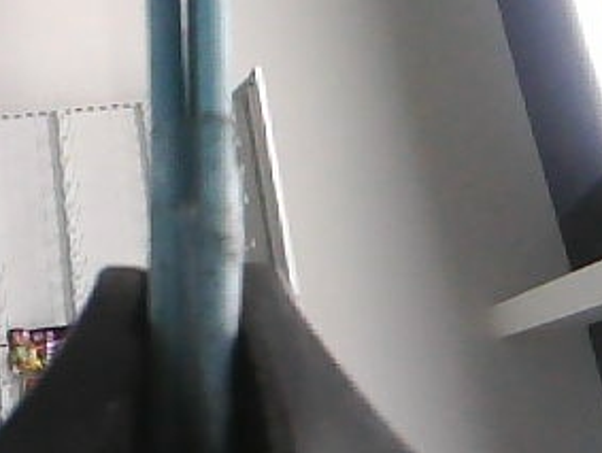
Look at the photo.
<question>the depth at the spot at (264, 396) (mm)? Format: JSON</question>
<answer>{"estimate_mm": 92}</answer>
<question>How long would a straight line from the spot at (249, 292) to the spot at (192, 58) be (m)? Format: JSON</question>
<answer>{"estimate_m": 0.025}</answer>
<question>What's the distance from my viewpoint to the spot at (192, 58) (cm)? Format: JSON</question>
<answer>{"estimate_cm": 10.6}</answer>
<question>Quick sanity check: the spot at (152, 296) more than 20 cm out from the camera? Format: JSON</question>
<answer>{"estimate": false}</answer>
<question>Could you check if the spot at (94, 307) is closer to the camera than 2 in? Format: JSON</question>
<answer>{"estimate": false}</answer>
